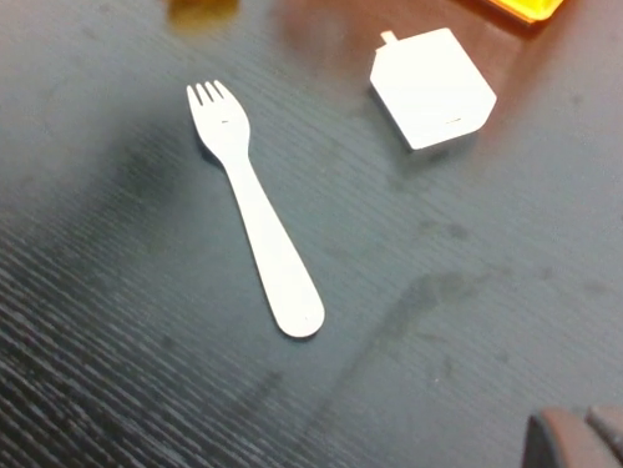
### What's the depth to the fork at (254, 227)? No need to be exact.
37 cm

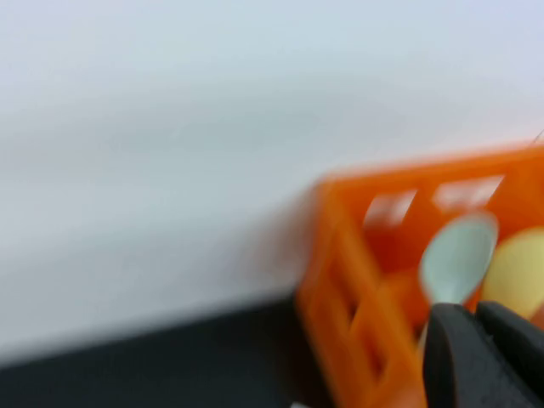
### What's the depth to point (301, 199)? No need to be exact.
32 cm

